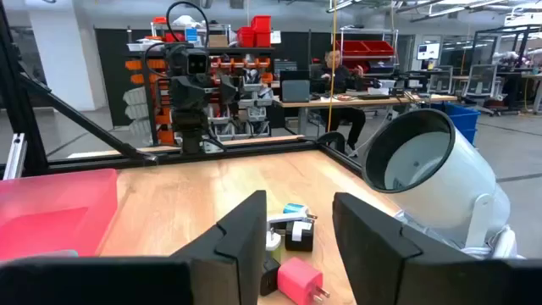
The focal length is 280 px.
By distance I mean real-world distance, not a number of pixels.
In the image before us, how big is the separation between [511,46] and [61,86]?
7.660 m

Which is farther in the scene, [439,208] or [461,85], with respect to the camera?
[461,85]

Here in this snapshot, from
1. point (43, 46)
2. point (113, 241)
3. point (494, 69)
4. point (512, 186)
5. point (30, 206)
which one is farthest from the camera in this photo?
point (494, 69)

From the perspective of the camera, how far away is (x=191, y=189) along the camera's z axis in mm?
568

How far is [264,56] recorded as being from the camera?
2.249m

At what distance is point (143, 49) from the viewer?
232.3cm

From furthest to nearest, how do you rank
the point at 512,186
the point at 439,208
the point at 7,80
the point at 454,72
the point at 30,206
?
the point at 454,72 > the point at 512,186 > the point at 7,80 > the point at 30,206 > the point at 439,208

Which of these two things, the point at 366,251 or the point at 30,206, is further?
the point at 30,206

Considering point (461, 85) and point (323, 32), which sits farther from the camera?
point (461, 85)

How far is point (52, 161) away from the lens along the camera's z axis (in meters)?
0.697

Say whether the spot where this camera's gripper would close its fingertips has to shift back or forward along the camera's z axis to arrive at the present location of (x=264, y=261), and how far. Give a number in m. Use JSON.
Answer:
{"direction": "forward", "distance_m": 0.200}

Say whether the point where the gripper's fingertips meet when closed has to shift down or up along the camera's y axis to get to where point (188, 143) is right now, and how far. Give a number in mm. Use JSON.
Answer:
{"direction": "up", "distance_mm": 47}

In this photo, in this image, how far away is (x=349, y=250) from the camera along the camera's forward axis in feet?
0.285

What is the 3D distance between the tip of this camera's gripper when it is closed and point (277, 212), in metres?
0.374

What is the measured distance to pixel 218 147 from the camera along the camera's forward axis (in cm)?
75.9

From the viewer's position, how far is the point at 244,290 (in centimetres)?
6.6

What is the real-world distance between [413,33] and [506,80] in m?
1.864

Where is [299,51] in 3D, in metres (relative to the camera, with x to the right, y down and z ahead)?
(0.450, -1.717, 4.556)

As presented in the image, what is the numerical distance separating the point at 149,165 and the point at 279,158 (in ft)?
1.103

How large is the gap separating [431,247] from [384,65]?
15.222 feet

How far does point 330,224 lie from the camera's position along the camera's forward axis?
1.430 ft

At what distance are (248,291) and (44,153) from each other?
787 millimetres

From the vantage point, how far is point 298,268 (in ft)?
0.974

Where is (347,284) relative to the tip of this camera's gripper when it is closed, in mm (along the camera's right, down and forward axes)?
(77, 132, 206)

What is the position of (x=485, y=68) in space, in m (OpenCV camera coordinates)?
(3.786, -1.528, 4.807)

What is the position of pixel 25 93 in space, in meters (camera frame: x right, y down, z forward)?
(-0.541, -0.133, 0.594)

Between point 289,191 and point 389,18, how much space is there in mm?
5492
